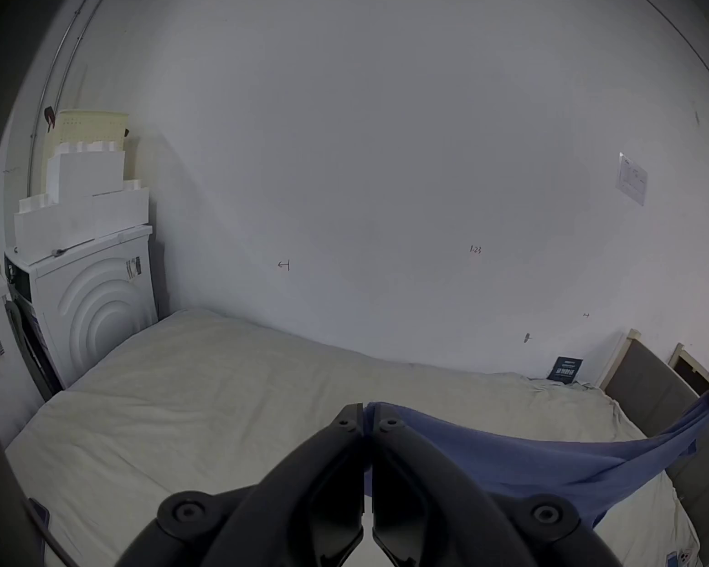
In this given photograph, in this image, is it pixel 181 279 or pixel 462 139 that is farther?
pixel 181 279

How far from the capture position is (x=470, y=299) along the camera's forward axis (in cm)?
86.1

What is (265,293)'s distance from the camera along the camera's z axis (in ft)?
3.191

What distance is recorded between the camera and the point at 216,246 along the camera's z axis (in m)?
0.943

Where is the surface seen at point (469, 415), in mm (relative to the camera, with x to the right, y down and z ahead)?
(354, 410, 680)

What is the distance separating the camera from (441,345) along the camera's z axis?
0.932 m

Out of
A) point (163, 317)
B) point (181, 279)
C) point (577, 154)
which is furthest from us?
point (163, 317)

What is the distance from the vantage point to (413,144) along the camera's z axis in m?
0.728

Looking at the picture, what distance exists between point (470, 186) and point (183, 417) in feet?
3.456

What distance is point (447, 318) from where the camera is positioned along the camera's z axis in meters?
0.895

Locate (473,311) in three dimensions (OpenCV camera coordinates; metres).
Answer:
(0.432, 0.101, 0.873)

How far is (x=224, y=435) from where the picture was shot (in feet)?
1.603

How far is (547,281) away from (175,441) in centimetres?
125.0

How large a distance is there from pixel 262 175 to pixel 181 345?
2.122ft

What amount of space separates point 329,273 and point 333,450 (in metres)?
0.844

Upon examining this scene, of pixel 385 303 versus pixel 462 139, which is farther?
pixel 385 303

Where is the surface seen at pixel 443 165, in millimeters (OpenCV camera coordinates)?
(277, -378, 735)

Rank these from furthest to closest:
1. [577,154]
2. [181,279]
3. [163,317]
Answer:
1. [163,317]
2. [181,279]
3. [577,154]

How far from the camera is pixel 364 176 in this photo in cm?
78.5

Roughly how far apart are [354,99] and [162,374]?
3.371ft

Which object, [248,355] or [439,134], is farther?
[248,355]

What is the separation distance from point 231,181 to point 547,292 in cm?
126.0

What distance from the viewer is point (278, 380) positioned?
0.717m
